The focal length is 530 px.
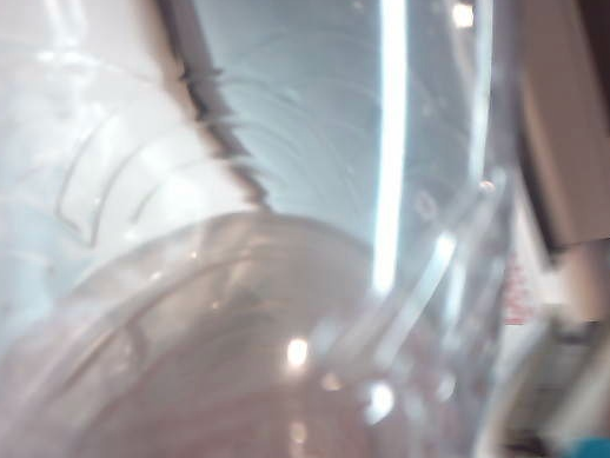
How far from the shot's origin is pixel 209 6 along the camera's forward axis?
9.01 inches

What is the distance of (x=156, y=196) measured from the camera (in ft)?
0.690

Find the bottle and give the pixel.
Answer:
(260,245)

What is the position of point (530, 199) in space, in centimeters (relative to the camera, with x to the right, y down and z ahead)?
(20.6, -2.7, 48.8)

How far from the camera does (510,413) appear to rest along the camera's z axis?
0.358m

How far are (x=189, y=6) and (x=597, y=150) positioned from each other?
0.410 metres

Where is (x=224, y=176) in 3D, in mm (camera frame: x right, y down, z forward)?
(-35, -23, 234)

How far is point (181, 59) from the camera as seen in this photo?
222mm

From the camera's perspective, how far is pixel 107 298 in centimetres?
19.2

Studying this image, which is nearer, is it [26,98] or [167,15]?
[26,98]

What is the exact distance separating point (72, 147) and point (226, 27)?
9.0 cm

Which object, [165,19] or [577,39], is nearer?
[165,19]

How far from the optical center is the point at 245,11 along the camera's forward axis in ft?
0.797

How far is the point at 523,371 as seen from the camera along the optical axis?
1.272ft

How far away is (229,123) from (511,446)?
10.77 inches

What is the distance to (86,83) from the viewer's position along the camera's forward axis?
0.194 meters

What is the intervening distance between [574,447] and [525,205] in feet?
0.671

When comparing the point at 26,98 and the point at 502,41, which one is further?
the point at 502,41
